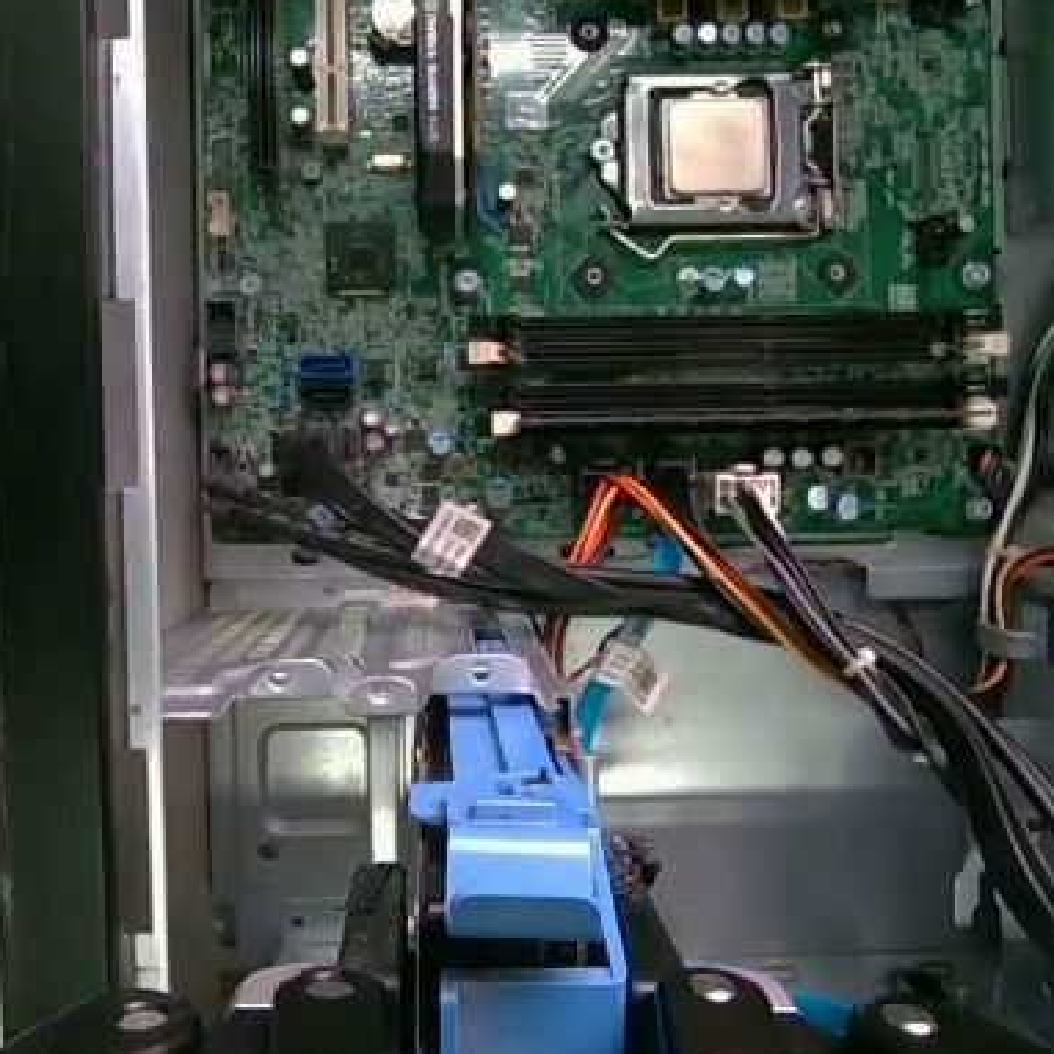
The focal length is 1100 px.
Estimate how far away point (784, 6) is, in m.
0.332
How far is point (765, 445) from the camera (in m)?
0.332
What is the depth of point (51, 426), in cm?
17.8
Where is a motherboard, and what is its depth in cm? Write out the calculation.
Location: (594, 142)
Opposite edges: (202, 175), (991, 175)
Apparent span = 991 − 202 = 789 px
Real span ≈ 24.5 cm
Distance = focal length × real span ÷ apparent span = 1100 × 24.5 ÷ 789 = 34.2 cm
